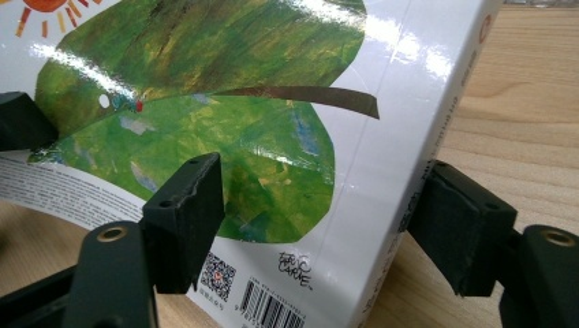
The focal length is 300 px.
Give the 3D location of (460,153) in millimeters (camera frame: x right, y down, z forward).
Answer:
(76, -4, 130)

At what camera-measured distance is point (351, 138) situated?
0.284ft

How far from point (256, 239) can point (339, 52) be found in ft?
0.210

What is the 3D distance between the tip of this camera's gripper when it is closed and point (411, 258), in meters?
0.049

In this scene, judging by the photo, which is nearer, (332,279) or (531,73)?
(332,279)

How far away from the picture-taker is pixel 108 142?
0.414 feet

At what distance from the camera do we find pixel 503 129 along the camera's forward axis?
12.9cm

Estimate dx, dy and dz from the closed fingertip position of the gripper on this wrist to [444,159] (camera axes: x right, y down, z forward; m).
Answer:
(0.060, -0.009, 0.019)

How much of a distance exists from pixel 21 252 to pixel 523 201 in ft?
0.954

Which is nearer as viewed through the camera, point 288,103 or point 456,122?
point 288,103

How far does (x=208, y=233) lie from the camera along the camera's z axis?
0.080 metres

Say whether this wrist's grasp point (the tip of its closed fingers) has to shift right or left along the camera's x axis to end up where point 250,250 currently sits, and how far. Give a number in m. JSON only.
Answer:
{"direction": "left", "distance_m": 0.021}

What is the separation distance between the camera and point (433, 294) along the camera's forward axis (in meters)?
0.105

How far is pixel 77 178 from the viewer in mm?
132

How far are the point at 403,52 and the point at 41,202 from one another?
0.164 m

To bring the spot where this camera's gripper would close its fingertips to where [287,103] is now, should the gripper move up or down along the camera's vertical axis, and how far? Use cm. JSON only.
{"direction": "up", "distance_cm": 2.6}

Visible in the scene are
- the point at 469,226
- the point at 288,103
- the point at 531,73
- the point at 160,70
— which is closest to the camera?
the point at 469,226

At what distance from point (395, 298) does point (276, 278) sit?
47 mm

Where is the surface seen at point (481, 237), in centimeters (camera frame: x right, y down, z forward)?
(4.1, 1.6, 6.3)

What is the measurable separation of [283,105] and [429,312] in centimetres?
8.7

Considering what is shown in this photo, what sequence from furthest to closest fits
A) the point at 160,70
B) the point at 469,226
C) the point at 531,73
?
1. the point at 531,73
2. the point at 160,70
3. the point at 469,226

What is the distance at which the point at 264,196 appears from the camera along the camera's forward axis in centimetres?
9.5

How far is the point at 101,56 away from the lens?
12.4 centimetres

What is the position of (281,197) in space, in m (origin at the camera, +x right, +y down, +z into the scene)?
(-0.002, 0.011, 0.096)

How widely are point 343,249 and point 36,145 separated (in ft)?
0.458

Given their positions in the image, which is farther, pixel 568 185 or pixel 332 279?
pixel 568 185

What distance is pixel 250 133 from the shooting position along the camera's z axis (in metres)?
0.093
